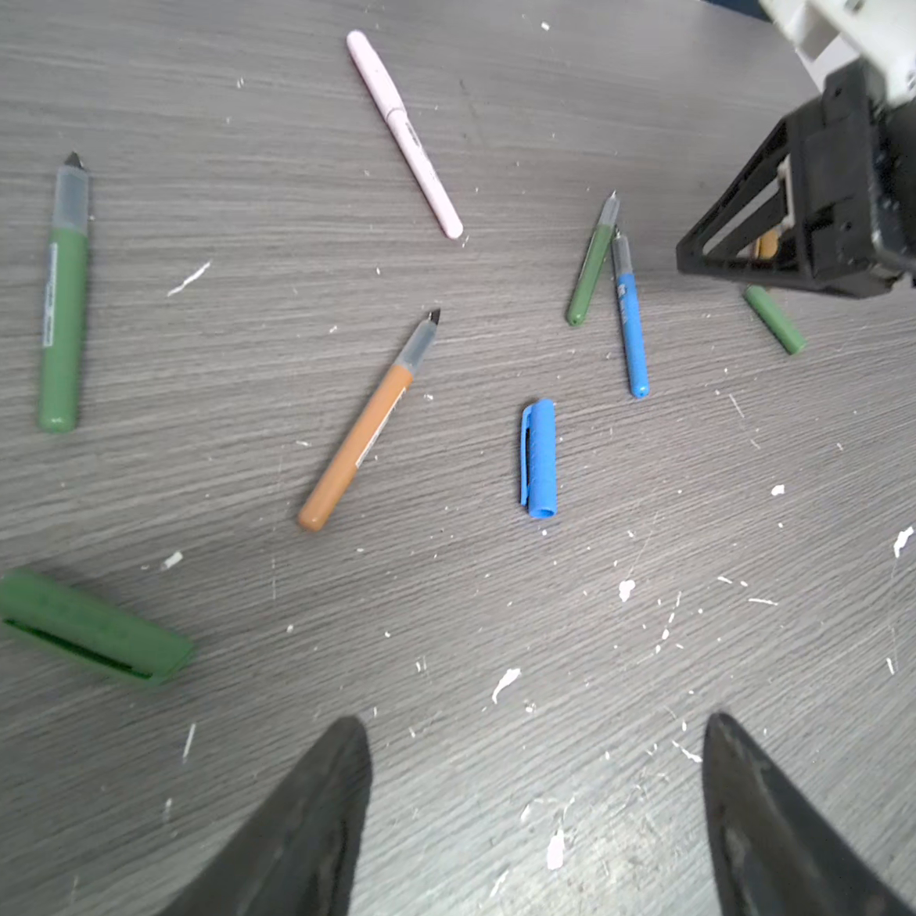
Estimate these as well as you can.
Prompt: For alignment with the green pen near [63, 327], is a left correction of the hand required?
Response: Yes

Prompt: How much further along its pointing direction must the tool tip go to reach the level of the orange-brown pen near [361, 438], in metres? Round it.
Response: 0.14 m

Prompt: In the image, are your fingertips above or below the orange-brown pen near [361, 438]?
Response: Below

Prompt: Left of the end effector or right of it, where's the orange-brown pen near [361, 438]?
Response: Left

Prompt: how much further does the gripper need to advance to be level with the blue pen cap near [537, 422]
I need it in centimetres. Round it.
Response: 18 cm

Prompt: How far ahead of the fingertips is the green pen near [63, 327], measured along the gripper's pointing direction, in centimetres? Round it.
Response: 13 cm

